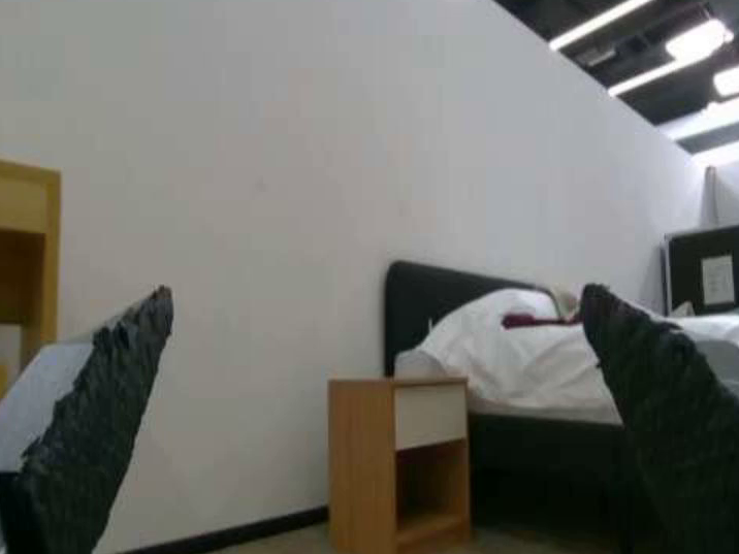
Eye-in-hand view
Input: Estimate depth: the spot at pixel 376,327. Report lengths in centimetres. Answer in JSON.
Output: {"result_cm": 213.7}
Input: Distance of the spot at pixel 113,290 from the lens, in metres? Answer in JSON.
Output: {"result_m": 1.458}
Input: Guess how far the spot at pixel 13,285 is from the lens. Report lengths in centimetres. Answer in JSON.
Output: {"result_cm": 118.6}
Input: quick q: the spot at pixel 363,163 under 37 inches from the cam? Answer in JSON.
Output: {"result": false}
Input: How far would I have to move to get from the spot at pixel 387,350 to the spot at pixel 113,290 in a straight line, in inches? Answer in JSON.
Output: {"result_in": 44.2}
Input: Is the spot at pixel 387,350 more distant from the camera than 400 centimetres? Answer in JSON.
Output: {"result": false}
